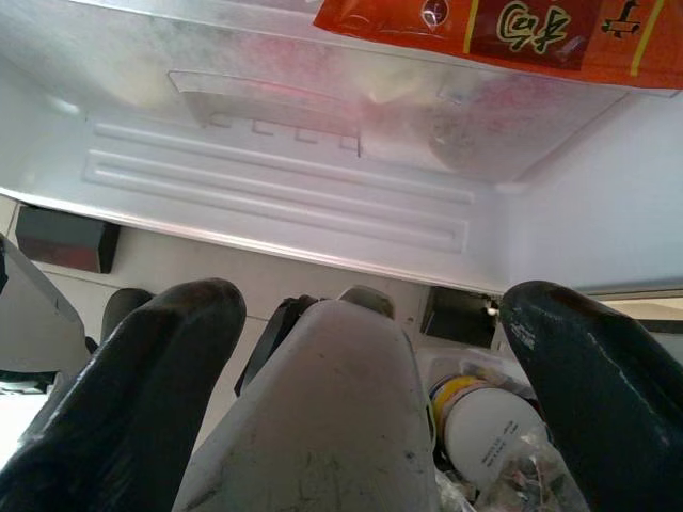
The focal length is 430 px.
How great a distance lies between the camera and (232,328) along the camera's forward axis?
101 millimetres

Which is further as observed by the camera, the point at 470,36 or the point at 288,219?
the point at 288,219

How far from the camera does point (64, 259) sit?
22.81 inches

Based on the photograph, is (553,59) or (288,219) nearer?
(553,59)

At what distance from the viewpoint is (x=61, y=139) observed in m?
0.500

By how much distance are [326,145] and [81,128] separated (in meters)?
0.287

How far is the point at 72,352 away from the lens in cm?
39.6

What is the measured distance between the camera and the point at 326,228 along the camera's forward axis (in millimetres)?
483

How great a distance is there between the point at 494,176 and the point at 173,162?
14.00 inches

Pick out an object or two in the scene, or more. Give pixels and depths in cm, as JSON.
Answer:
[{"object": "orange packet", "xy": [503, 32], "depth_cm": 17.1}]

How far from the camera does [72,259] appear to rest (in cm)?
57.7

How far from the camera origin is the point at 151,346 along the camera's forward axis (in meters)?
0.067

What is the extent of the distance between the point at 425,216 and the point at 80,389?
44.6 centimetres

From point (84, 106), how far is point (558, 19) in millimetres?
501

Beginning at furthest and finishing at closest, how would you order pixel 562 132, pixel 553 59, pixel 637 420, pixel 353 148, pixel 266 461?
1. pixel 353 148
2. pixel 562 132
3. pixel 553 59
4. pixel 266 461
5. pixel 637 420

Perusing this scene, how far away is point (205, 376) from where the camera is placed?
87 mm

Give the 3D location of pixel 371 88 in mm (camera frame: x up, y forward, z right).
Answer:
(122, 331, 24)

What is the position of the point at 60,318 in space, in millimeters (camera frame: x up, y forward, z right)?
(-61, 380, -246)
